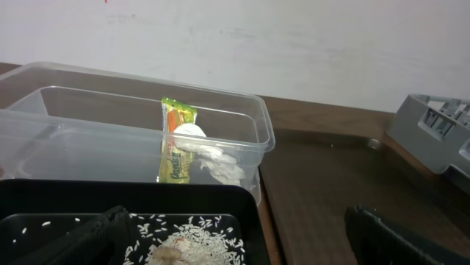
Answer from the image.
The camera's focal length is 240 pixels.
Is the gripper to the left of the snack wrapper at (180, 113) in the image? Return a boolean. False
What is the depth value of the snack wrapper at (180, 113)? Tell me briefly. Somewhere near 0.344 metres.
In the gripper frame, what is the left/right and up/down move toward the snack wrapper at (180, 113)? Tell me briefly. Move 0.081 metres to the left and 0.054 metres down.
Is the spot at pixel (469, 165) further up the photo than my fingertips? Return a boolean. True.
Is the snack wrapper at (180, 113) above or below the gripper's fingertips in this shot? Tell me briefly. In the shot, the snack wrapper at (180, 113) is above the gripper's fingertips.
